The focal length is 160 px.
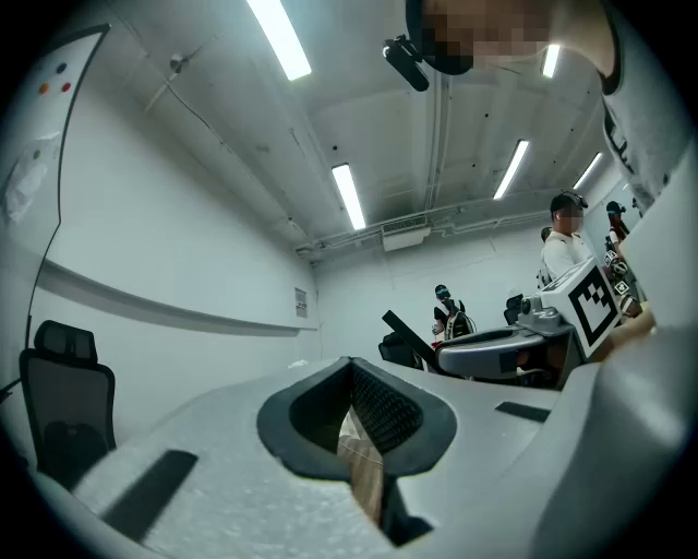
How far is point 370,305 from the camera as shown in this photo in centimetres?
317.2

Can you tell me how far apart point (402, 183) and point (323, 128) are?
1.360 m

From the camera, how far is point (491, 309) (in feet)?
8.854

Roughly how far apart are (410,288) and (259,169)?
3114 millimetres

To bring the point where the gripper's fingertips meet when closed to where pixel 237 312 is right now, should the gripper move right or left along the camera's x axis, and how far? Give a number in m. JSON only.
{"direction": "left", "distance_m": 1.098}

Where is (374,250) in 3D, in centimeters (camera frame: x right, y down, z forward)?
(54.9, -57.9, 344.7)

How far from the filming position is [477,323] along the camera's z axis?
2.702 m

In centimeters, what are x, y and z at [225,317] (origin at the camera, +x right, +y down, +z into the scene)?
(-111.3, 35.6, 126.4)

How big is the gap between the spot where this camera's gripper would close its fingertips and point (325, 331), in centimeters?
326.3

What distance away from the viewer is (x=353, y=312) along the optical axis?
3186 millimetres

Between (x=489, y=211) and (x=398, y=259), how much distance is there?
2.284m

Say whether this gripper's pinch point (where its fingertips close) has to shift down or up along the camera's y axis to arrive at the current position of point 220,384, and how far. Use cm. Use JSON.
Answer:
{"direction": "down", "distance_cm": 94.2}

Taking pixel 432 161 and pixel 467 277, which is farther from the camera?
pixel 467 277

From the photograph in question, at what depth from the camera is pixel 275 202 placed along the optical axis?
75.64 inches

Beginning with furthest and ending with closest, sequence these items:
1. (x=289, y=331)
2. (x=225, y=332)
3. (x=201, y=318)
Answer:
1. (x=289, y=331)
2. (x=225, y=332)
3. (x=201, y=318)

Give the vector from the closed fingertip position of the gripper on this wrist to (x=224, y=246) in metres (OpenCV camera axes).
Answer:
(-1.219, -0.361, 1.257)

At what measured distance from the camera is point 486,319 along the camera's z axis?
2.673m

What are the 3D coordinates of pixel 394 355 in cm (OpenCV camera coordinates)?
(69.4, 118.6, 233.2)

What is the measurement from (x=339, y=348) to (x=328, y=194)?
2702 mm

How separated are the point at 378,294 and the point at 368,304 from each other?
0.950 ft

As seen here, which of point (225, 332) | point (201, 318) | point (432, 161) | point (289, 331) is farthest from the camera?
point (289, 331)

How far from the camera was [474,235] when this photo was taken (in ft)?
10.231

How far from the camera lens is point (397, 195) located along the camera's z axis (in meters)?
2.407

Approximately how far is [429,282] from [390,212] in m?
1.549

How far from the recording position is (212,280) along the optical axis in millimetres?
1195

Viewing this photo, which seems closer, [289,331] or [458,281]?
[289,331]

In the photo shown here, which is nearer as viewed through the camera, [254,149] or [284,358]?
[254,149]
